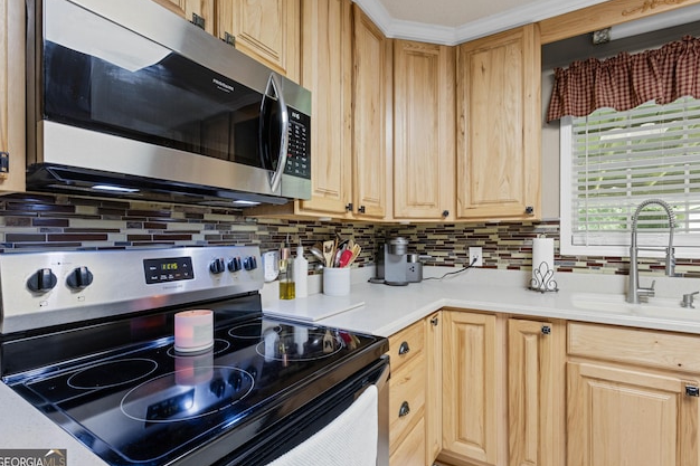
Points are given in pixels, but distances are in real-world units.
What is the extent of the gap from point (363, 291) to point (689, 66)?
1888 millimetres

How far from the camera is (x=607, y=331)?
4.62 feet

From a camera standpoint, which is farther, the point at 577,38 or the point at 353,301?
the point at 577,38

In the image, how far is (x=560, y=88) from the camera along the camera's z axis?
1995 millimetres

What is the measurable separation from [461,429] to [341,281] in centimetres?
92

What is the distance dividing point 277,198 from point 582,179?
5.79 ft

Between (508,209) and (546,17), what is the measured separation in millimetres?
987

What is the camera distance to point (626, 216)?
1.92 meters

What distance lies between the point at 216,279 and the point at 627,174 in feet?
6.97

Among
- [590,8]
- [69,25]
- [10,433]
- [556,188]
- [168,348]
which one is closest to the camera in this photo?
[10,433]

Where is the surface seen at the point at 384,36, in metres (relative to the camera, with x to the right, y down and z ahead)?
(0.18, -1.06, 1.94)

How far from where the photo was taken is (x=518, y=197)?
188 cm

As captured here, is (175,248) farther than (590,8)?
No

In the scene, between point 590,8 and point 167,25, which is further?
point 590,8

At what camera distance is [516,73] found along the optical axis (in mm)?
1892

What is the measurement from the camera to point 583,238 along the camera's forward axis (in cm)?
201

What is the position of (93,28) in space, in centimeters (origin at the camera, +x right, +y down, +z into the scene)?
(-52, -42, 74)

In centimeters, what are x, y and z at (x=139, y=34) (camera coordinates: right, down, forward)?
(-47, -45, 81)

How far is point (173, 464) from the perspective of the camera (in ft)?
1.64

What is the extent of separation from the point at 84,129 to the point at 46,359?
21.1 inches

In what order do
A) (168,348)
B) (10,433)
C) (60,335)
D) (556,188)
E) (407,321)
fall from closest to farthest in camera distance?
1. (10,433)
2. (60,335)
3. (168,348)
4. (407,321)
5. (556,188)

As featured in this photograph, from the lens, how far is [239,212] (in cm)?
147

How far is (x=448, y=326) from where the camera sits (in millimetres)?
1729
